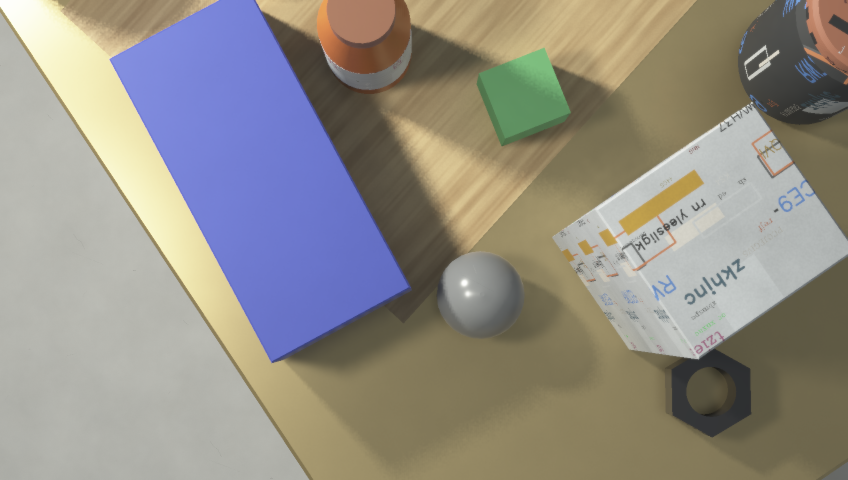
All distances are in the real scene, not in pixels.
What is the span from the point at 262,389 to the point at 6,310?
0.797m

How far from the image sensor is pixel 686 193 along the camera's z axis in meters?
0.576

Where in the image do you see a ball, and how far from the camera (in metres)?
(480, 295), 0.725 metres

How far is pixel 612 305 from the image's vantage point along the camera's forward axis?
0.715 m

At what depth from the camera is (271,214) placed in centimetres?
71.1

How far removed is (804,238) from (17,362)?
106.8 cm

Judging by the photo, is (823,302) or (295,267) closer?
(295,267)

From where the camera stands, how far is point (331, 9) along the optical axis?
2.191ft

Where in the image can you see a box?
(260, 176)

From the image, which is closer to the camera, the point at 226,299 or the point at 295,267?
the point at 295,267

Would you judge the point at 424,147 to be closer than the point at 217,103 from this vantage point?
No

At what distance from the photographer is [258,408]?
4.879 feet

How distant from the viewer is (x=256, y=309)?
0.709 meters

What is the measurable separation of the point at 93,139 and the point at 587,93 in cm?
25.0

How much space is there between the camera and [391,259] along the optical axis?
0.710 metres

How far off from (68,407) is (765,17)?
959 mm

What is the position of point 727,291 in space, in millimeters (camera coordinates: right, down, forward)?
(114, 19, 574)

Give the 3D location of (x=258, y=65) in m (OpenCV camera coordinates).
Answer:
(-0.077, -0.082, 0.715)

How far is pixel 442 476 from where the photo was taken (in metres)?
0.763
